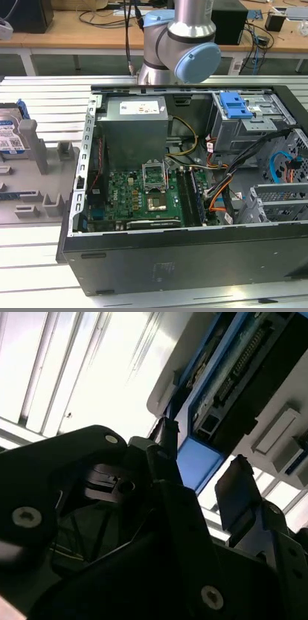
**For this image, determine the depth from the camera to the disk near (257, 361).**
roughly 12.3 cm

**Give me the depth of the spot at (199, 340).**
roughly 25.9 cm

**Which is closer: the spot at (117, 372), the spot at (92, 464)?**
the spot at (92, 464)

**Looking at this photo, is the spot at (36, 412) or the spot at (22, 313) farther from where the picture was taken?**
the spot at (36, 412)

